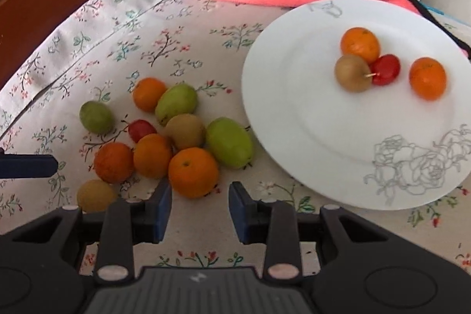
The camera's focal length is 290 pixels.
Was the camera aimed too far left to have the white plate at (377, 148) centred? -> yes
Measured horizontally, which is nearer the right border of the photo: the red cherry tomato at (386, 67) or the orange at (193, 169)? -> the red cherry tomato
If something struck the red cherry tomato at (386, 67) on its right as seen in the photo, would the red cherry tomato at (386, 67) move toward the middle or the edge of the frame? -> the middle
